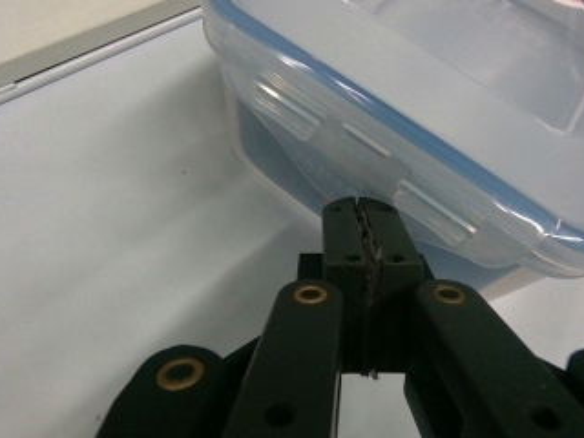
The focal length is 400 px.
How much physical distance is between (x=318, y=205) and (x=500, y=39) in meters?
0.15

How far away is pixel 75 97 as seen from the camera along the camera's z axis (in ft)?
0.55

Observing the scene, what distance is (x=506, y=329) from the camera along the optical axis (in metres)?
0.06

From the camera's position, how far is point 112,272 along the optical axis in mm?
137

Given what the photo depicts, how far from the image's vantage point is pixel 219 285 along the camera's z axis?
5.42 inches

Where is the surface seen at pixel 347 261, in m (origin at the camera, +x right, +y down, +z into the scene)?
(0.012, 0.009, 0.081)

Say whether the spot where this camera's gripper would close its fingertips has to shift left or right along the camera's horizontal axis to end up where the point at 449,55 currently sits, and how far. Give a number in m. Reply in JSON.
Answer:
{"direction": "right", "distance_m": 0.063}

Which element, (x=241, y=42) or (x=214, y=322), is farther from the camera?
(x=214, y=322)

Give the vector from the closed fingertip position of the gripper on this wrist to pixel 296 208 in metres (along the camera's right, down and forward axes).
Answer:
(-0.016, -0.006, 0.042)

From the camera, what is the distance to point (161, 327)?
0.426ft

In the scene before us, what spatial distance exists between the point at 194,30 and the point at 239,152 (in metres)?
0.07

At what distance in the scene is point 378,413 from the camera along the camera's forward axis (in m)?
0.12

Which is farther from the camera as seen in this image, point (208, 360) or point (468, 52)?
point (468, 52)

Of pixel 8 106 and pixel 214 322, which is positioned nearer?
pixel 214 322

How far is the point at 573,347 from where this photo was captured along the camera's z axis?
137mm

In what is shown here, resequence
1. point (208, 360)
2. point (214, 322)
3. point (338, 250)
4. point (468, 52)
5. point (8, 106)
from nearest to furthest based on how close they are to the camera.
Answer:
point (208, 360), point (338, 250), point (214, 322), point (8, 106), point (468, 52)

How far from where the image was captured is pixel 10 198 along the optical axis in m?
0.15

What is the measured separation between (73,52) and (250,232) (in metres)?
0.11

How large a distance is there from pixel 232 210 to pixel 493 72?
0.497 ft

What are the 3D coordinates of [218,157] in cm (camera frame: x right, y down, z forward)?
(-2.9, -2.4, 16.0)

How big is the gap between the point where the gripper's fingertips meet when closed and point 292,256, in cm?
3.9

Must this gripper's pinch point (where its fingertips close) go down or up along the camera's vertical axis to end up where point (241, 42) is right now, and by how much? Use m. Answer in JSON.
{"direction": "up", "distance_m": 0.041}

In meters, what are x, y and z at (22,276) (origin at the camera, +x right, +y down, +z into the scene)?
(-0.087, 0.019, 0.134)

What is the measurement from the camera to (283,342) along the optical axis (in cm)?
6.2

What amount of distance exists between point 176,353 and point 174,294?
0.247ft

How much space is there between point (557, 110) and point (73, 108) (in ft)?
0.72

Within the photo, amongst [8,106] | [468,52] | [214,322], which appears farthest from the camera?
[468,52]
